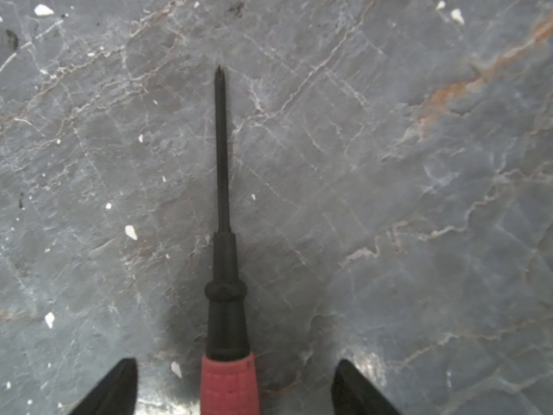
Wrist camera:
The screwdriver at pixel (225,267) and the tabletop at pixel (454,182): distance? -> Approx. 9.4 cm
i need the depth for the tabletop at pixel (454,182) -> Approx. 11.7 cm
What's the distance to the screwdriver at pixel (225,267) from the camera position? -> Approx. 10.4 cm
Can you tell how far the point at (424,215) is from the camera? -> Approx. 11.5 cm
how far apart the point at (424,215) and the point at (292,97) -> Approx. 6.8 cm
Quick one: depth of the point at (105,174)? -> Approx. 10.9 cm
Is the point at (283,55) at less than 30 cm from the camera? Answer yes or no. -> Yes
